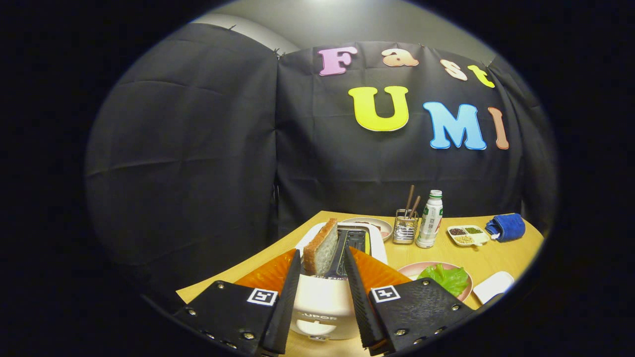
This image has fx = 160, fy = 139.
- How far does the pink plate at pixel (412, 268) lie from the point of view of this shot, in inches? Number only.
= 11.3
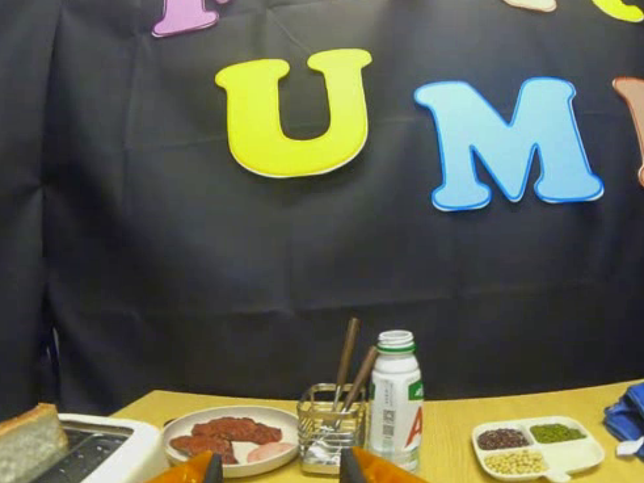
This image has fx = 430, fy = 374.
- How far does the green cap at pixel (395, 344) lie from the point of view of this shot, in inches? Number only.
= 16.3
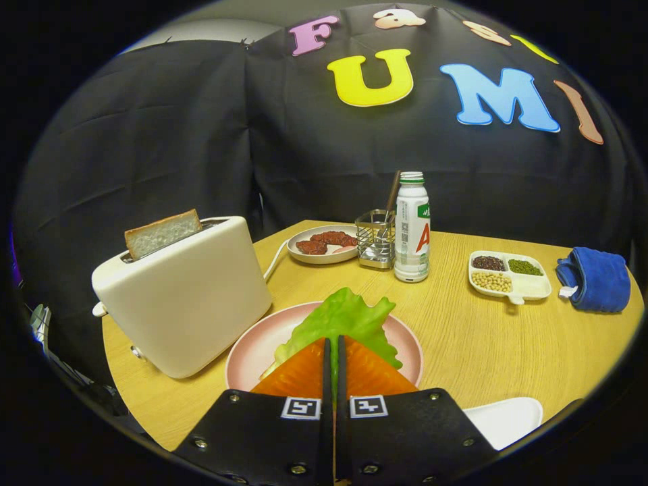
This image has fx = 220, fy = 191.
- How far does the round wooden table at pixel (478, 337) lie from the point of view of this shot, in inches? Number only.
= 7.8
